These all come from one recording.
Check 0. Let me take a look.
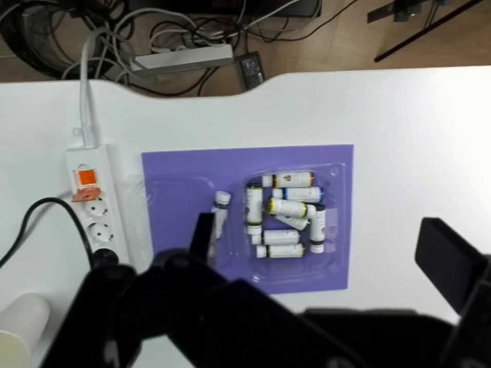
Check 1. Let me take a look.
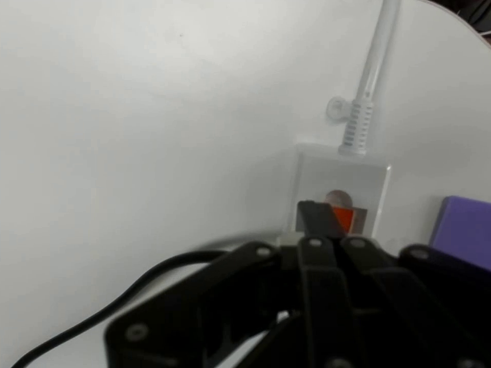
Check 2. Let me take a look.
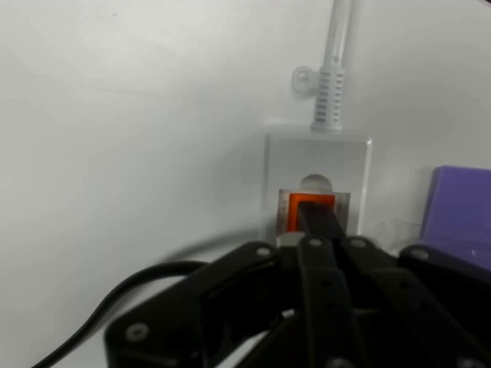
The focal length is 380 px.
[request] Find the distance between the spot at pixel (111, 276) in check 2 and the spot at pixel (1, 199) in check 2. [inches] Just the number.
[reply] 3.1
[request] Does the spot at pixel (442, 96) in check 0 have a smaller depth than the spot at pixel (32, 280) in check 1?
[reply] no
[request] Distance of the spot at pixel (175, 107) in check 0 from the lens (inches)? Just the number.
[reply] 21.5
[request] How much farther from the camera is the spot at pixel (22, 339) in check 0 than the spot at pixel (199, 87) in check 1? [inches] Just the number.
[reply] 11.3
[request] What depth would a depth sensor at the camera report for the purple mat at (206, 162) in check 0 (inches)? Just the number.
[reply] 22.4
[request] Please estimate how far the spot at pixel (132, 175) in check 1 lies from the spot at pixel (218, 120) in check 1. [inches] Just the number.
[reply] 2.7
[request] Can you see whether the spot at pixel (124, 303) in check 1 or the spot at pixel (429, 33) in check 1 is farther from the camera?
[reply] spot at pixel (124, 303) in check 1
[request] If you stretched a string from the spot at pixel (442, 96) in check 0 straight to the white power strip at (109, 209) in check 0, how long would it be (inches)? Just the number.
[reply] 20.8
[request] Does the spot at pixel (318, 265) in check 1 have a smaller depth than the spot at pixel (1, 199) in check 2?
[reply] yes
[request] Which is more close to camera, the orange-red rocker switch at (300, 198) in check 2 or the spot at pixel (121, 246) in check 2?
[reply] orange-red rocker switch at (300, 198) in check 2
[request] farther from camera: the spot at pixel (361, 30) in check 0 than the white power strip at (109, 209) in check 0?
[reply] yes
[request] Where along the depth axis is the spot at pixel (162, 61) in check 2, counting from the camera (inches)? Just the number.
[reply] 7.8
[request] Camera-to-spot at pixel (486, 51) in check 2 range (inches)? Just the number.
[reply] 7.5
